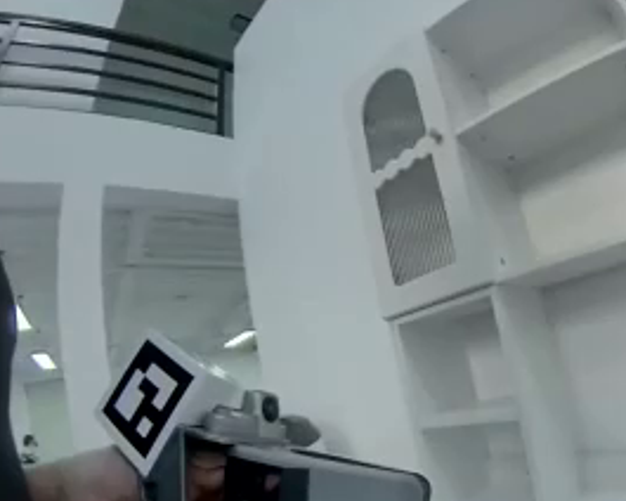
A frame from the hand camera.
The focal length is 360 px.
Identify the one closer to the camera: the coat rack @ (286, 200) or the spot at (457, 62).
Can't see any coat rack
